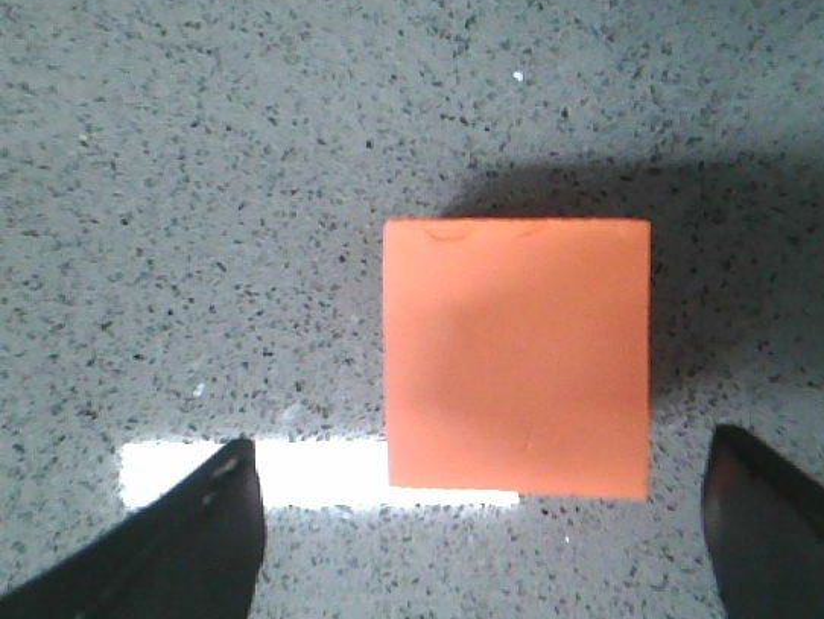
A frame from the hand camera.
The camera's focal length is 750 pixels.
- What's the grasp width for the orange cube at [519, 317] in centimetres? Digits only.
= 6
